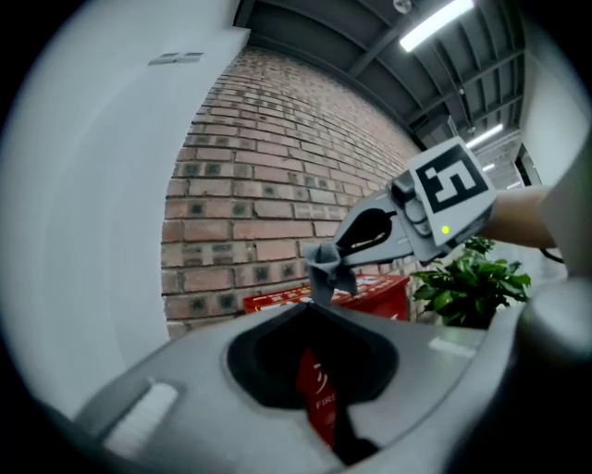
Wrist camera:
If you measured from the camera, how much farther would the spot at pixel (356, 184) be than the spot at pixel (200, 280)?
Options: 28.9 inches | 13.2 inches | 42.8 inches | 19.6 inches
13.2 inches

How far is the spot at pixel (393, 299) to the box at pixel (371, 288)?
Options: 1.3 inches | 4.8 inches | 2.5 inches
2.5 inches

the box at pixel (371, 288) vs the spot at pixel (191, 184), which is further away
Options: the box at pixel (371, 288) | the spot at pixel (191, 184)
the spot at pixel (191, 184)

